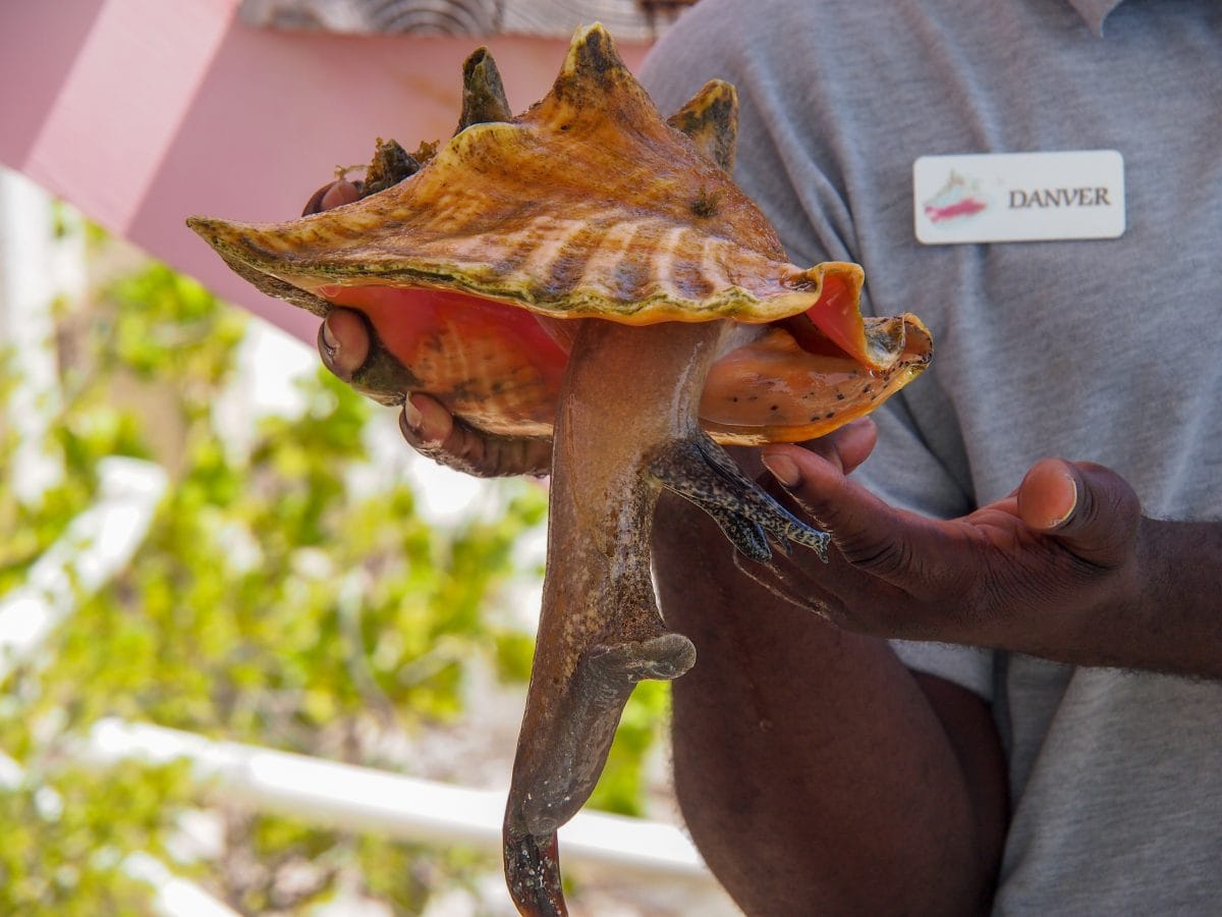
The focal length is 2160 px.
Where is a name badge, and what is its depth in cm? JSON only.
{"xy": [1018, 196], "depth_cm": 77.0}
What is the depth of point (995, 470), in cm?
76.1
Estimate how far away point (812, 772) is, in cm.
74.4
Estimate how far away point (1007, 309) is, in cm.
76.8
